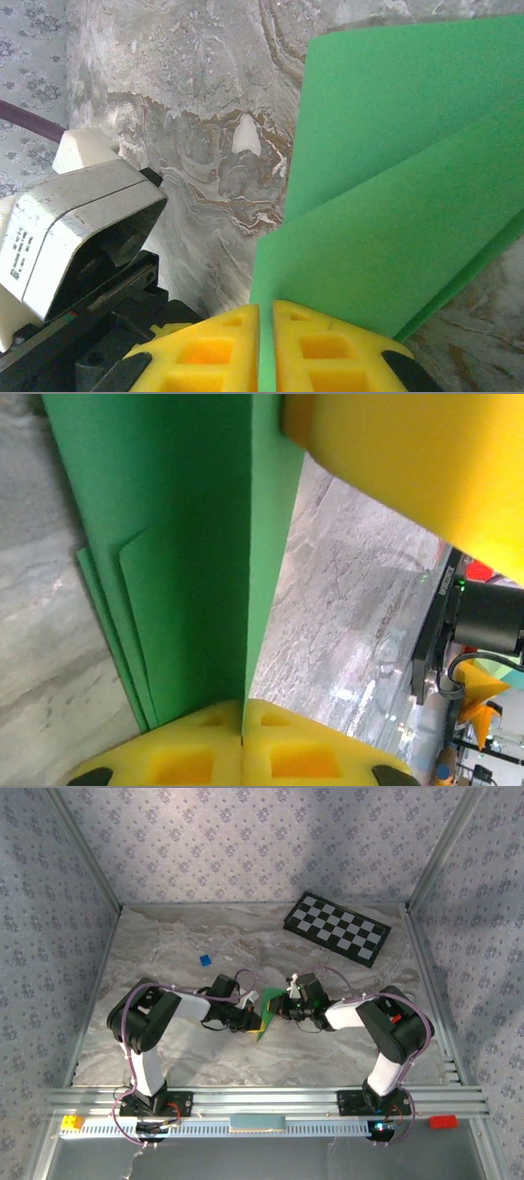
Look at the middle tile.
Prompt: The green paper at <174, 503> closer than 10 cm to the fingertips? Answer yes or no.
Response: yes

